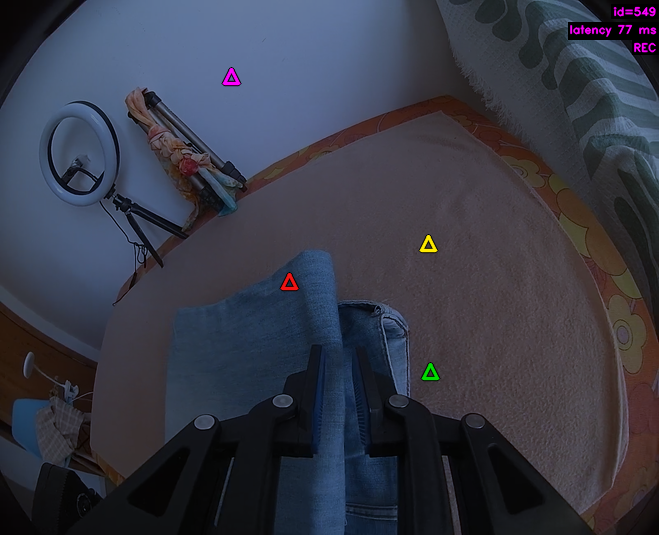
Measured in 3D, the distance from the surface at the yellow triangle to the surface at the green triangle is 4.6 in.
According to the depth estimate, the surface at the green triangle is 6.6 in from the camera.
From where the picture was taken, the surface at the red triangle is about 7.3 in away.
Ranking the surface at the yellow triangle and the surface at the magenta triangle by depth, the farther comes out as the surface at the magenta triangle.
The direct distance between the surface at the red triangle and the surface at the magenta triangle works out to 15.9 in.
